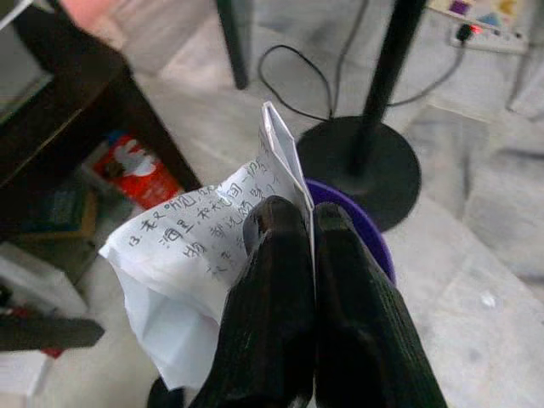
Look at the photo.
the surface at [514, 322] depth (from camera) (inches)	26.2
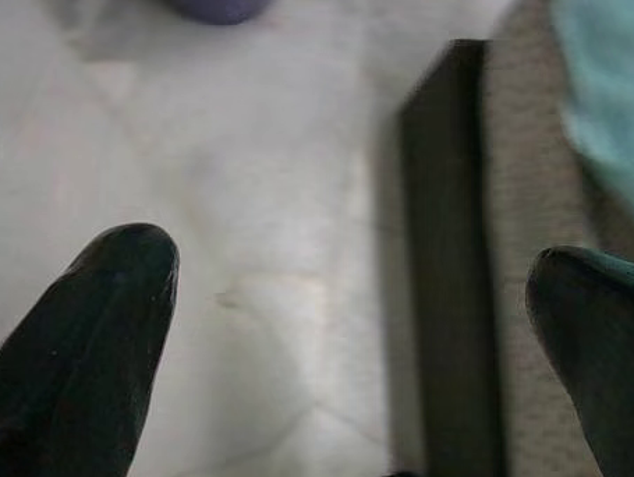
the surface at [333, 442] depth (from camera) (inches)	27.5
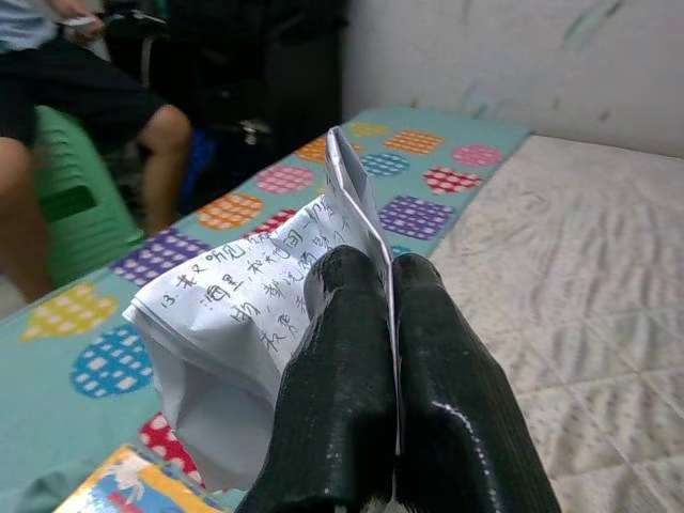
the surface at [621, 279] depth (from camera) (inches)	26.9
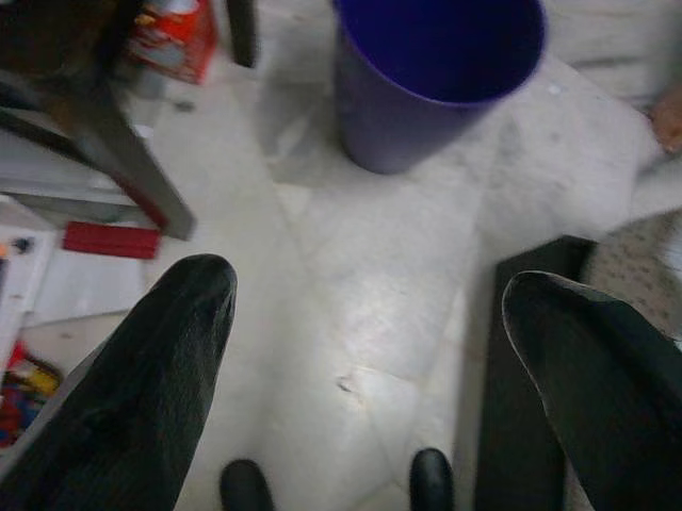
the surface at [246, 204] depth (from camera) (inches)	29.2
